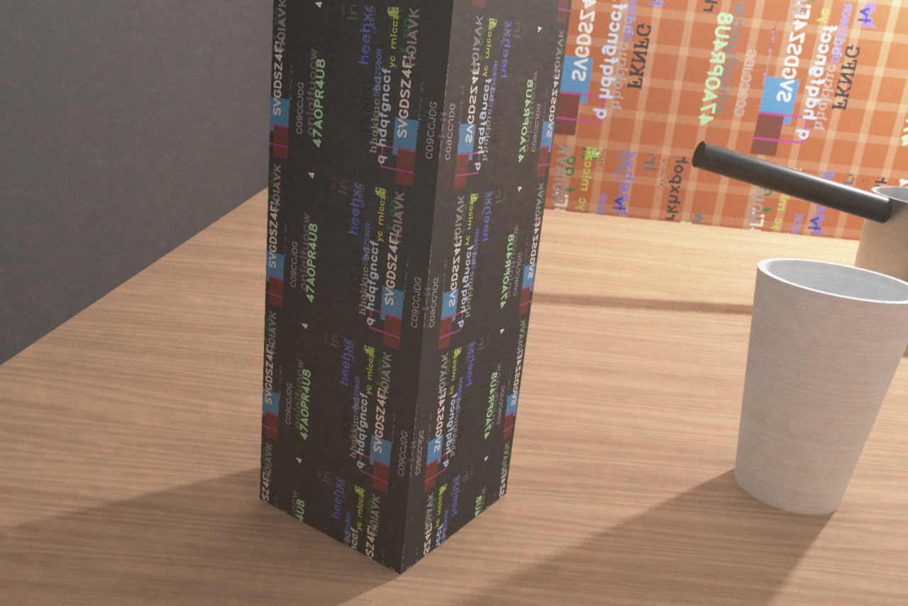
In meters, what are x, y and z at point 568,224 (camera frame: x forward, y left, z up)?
(0.903, -0.130, 0.089)

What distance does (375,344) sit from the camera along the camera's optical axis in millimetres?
261

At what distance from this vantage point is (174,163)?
2.049ft

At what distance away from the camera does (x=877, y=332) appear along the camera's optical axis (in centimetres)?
31.0

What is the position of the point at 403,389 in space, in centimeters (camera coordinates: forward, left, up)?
(25.8, 1.6, -2.8)

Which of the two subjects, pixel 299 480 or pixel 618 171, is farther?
pixel 618 171

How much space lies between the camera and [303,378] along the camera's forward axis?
0.284m

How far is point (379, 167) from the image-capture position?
9.68 inches

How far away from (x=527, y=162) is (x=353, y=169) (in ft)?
0.208

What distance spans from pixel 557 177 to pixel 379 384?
0.743 metres

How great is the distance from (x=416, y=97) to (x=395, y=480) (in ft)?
0.412

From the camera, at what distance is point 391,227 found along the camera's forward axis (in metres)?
0.248

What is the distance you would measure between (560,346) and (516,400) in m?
0.201

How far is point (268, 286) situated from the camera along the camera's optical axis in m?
0.285

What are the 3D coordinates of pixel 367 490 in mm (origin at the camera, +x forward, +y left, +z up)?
(277, 30, -65)

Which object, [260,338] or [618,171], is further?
[618,171]

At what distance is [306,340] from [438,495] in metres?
0.073

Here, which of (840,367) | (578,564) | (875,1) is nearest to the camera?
(578,564)

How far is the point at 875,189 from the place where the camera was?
0.708 m

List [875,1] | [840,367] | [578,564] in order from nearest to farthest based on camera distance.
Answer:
[578,564] < [840,367] < [875,1]

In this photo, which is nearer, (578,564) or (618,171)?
(578,564)

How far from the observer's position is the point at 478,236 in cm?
26.3

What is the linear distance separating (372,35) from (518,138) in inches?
2.40
